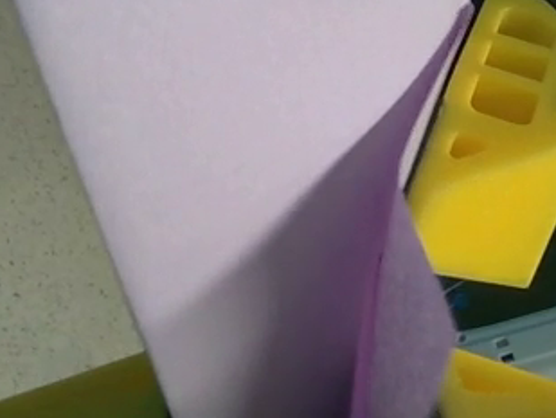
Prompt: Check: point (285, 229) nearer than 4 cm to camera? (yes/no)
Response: no

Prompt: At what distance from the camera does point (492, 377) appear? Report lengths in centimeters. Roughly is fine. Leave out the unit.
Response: 8

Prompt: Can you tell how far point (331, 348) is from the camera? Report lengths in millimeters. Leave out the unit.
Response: 81

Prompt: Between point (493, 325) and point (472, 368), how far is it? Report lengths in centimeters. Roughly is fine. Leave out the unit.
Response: 40

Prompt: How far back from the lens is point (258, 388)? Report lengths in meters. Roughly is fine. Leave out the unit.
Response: 0.08

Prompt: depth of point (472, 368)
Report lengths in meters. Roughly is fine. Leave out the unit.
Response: 0.08

